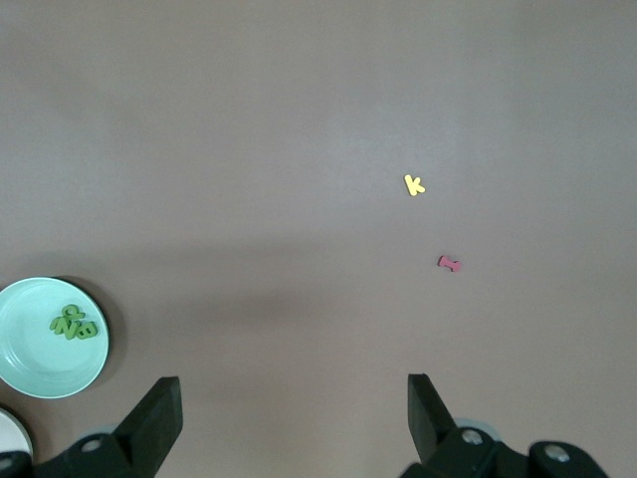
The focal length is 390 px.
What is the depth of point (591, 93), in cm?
57.6
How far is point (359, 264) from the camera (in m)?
0.612
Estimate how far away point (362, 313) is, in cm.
62.1
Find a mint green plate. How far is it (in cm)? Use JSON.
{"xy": [45, 365], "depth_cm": 63.1}
